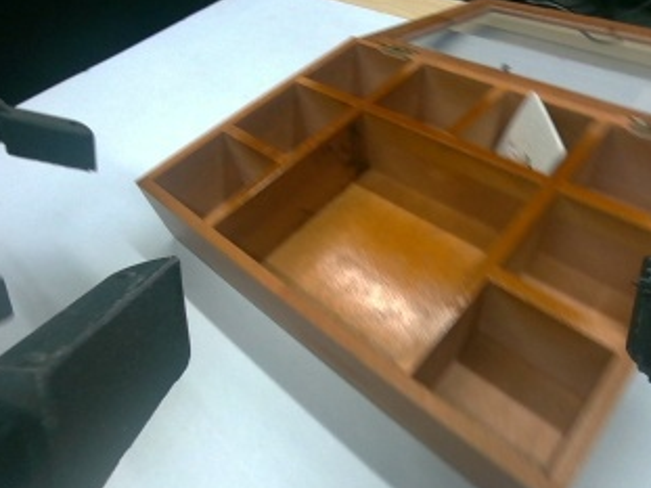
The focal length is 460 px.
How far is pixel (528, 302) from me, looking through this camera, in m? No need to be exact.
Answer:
~0.18 m.
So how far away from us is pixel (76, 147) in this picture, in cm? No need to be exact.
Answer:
~23 cm.
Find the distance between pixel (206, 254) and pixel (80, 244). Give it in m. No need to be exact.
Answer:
~0.12 m.
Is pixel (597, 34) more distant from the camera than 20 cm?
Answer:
Yes.
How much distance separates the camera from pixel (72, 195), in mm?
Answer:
~364 mm.
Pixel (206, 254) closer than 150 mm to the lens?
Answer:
No.
